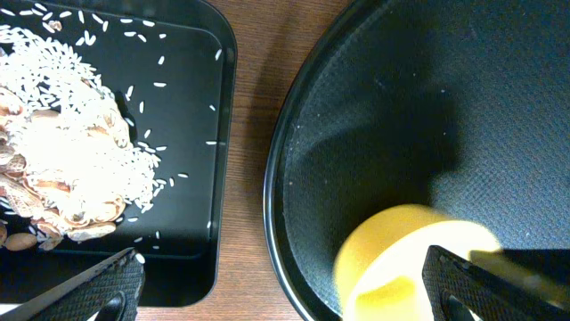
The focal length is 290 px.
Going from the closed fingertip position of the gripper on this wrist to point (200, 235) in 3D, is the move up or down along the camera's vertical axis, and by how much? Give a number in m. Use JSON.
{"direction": "down", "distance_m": 0.023}

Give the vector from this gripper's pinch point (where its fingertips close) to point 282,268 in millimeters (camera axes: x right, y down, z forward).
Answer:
(-1, 48, 125)

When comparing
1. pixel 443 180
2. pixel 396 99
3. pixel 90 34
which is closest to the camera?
pixel 90 34

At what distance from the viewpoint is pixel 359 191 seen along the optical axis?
0.744 feet

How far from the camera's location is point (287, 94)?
20.1 centimetres

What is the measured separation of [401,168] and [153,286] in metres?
0.202

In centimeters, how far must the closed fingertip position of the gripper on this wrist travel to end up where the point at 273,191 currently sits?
10.7

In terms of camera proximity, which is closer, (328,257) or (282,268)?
(282,268)

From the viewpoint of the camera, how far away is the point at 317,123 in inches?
8.14

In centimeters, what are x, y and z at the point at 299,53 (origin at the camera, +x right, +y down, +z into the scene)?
(1.0, -7.3, 19.5)

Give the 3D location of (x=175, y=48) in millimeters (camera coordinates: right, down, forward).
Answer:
(-69, -71, 182)

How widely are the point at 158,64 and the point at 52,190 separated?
0.357ft

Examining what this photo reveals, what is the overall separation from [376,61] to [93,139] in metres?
0.197

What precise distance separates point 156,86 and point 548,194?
0.329 metres

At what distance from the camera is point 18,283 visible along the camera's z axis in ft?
0.613

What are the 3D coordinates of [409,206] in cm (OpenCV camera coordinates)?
(10.1, 3.7, 23.5)

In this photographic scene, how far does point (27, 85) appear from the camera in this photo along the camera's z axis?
0.176 m

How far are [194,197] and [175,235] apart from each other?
0.035 metres

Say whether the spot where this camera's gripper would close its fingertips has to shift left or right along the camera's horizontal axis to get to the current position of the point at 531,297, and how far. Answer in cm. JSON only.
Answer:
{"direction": "right", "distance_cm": 5.4}

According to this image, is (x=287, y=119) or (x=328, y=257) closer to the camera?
(x=287, y=119)

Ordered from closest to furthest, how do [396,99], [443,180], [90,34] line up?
1. [90,34]
2. [396,99]
3. [443,180]

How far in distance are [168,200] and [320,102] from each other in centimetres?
13.0

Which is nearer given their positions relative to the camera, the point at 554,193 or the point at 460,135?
the point at 460,135

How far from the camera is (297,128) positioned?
0.205 metres

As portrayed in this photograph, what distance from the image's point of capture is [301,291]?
0.238m

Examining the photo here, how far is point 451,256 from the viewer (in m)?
0.082

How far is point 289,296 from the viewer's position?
229mm
